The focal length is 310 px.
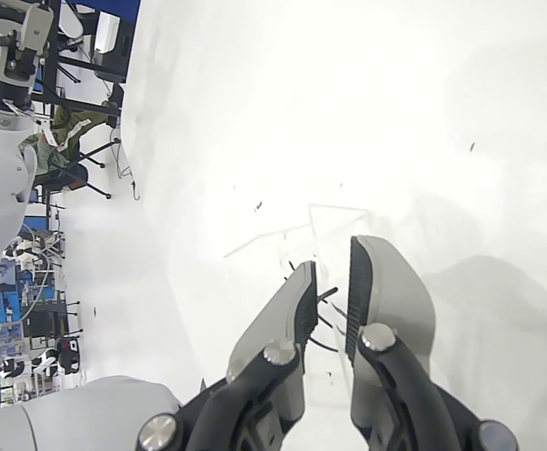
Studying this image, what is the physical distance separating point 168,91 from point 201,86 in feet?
0.309

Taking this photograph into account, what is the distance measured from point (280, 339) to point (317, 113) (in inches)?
6.69

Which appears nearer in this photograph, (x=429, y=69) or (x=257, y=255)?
(x=429, y=69)

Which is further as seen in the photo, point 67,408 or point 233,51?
point 67,408

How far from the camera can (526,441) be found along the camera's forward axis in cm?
10.1

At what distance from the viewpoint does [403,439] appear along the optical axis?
0.059 m

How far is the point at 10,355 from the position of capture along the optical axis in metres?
3.602

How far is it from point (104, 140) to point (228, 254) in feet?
11.958

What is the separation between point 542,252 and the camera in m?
0.103

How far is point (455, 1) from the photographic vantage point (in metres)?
0.139

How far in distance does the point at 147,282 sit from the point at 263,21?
246.4 cm

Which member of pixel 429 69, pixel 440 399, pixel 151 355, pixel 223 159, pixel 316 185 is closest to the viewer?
pixel 440 399

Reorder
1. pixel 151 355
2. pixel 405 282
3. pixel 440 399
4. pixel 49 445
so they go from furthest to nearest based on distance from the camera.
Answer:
1. pixel 151 355
2. pixel 49 445
3. pixel 405 282
4. pixel 440 399

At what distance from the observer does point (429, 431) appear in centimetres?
5.5

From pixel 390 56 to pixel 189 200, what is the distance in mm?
265

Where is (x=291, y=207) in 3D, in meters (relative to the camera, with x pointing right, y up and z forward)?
(0.016, 0.012, 0.232)

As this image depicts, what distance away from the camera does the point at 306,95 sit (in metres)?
0.226

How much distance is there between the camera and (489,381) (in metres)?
0.115

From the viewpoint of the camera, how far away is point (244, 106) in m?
0.293

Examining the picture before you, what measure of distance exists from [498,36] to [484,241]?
87 mm

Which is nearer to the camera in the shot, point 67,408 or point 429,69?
point 429,69

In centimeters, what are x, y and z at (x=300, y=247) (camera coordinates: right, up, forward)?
(2.2, -1.7, 22.2)

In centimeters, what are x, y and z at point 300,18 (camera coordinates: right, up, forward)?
(2.3, 14.5, 23.3)
